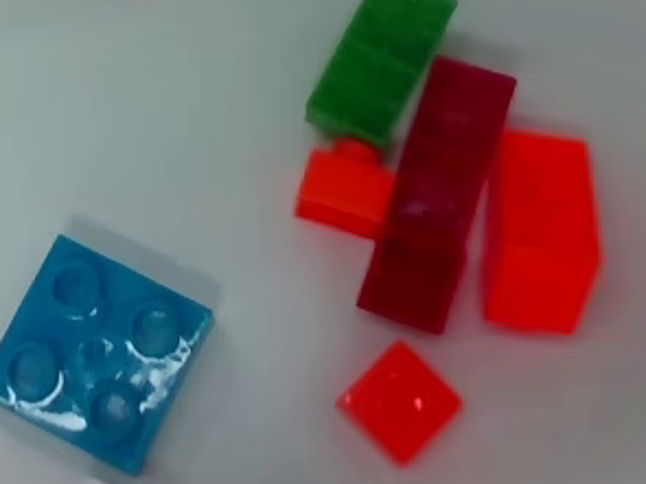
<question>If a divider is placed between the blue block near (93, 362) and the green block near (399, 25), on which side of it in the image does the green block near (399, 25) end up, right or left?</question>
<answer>Right</answer>
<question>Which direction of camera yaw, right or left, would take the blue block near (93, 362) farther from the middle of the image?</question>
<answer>Right</answer>
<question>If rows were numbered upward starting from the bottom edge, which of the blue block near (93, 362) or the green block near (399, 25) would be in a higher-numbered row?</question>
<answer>The green block</answer>
